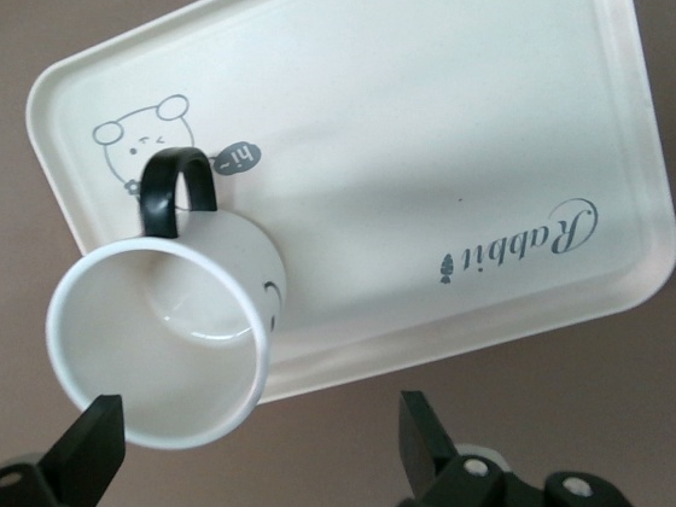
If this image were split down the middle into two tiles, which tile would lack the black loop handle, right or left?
Right

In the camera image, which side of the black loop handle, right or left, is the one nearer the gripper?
Right

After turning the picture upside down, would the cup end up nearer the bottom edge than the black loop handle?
No

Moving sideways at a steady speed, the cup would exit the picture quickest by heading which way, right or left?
Left

